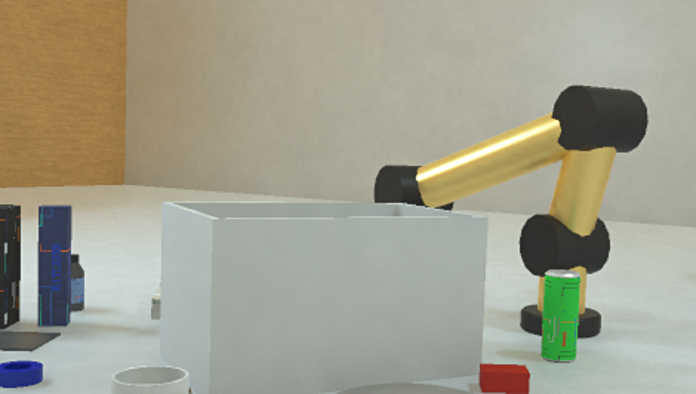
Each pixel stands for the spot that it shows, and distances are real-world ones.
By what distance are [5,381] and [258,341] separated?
315mm

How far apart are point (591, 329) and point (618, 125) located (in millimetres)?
350

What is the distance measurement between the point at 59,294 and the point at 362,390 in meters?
0.618

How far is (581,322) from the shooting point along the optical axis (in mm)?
1395

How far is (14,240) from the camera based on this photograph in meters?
1.423

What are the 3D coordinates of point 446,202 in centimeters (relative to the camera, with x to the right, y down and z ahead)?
(18.2, 1.0, 155.8)

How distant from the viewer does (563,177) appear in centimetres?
140.0

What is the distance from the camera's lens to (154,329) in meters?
1.412

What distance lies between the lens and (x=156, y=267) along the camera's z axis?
2094 millimetres

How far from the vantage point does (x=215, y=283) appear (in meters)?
1.002

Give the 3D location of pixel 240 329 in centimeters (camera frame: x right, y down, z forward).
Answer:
(-12.6, 15.7, 101.8)

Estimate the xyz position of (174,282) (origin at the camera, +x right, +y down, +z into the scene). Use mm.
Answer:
(-232, 115, 1167)

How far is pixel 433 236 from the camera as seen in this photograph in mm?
1118

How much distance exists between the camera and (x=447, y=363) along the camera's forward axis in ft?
3.743

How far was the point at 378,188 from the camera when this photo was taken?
1.621 m

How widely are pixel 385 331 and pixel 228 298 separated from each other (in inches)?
8.45
